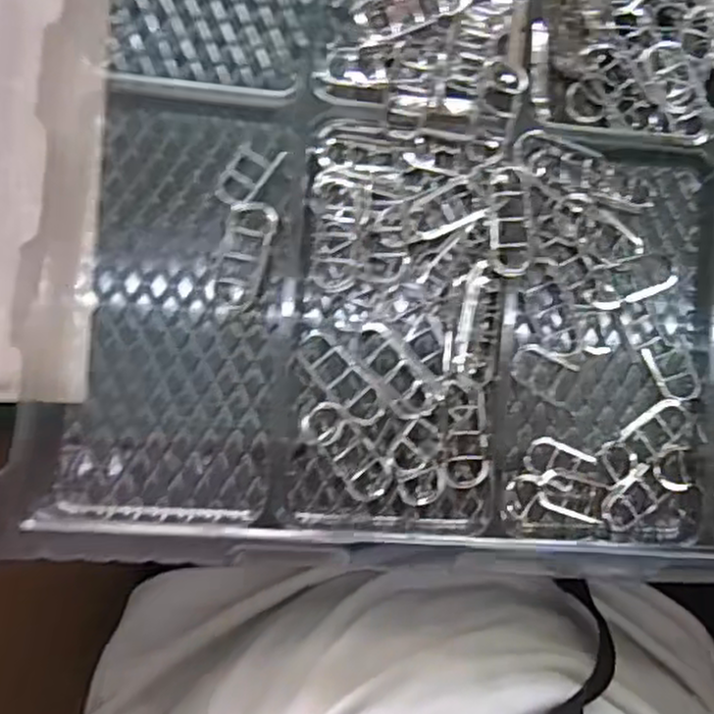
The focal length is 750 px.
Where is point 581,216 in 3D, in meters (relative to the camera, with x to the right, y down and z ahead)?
(0.114, -0.071, 0.359)

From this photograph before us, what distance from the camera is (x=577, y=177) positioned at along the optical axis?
1.172 ft

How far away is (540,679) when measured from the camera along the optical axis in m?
0.360

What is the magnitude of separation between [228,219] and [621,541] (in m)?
0.251

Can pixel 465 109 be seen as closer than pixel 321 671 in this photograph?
Yes

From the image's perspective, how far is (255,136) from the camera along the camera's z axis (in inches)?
14.82

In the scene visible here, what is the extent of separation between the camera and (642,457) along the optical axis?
36.2 centimetres

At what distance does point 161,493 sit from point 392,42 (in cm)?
24.3

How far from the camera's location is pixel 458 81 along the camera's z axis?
1.149 feet

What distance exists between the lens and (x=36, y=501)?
14.51 inches

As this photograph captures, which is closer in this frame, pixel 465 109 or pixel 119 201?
pixel 465 109

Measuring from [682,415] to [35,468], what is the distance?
305 millimetres

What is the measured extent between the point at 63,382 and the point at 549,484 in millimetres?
234

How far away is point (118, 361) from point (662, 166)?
29.0cm

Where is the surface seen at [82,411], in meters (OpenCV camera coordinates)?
(-0.124, 0.024, 0.383)

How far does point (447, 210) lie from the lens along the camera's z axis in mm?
364

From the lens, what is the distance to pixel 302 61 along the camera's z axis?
37.5cm

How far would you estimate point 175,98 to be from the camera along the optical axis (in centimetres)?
38.0

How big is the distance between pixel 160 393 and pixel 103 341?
1.44 inches

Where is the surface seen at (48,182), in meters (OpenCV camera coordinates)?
(-0.136, -0.080, 0.366)
